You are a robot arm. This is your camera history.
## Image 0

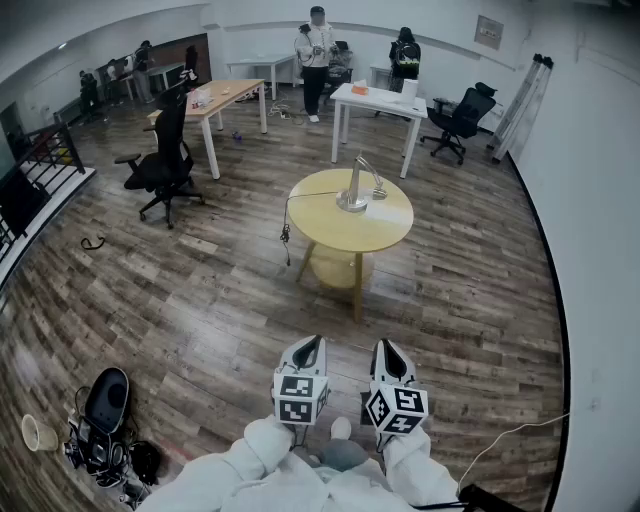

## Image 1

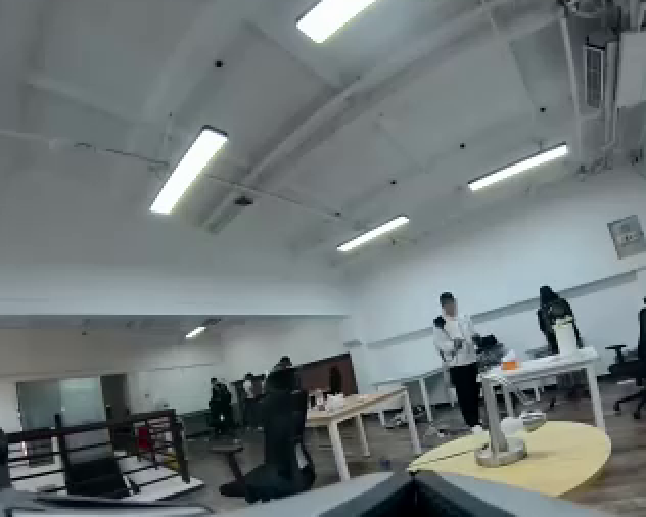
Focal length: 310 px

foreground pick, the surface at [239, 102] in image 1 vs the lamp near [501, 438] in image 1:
the lamp near [501, 438] in image 1
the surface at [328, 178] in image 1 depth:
13.9 feet
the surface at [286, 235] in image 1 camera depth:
18.1 feet
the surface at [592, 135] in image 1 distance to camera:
9.8 feet
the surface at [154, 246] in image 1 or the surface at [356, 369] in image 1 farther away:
the surface at [356, 369] in image 1
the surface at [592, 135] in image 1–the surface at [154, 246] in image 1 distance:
19.4 feet
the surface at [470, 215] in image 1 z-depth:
15.8 feet
